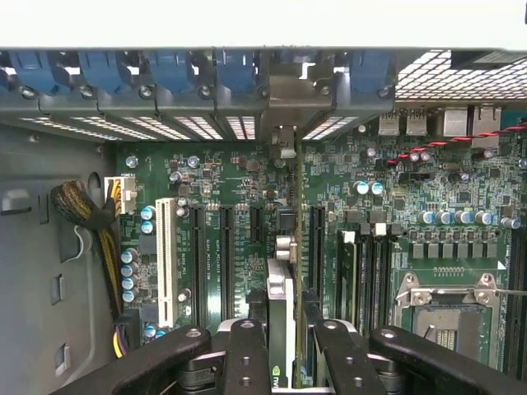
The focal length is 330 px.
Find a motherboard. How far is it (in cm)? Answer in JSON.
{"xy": [407, 240], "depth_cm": 22.8}
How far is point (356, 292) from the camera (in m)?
0.227
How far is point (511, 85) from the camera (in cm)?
15.6
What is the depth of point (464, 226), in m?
0.227
